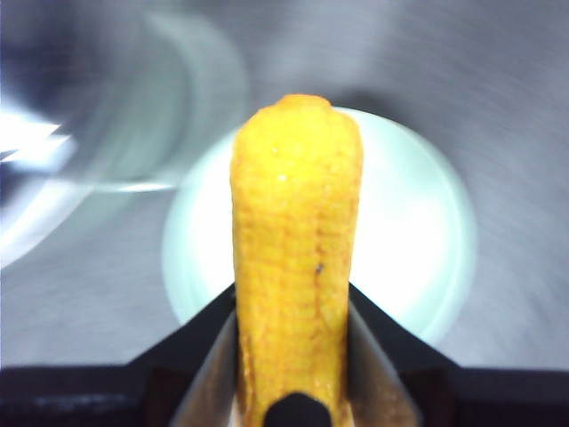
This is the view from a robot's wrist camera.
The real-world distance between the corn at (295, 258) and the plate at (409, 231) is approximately 217 millimeters.
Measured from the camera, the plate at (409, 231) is 293 millimeters away.
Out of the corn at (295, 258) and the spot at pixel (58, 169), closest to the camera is the corn at (295, 258).
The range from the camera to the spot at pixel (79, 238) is 286 millimeters.
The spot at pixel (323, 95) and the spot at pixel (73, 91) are 166 millimeters apart.
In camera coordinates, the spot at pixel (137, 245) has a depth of 290 millimeters.
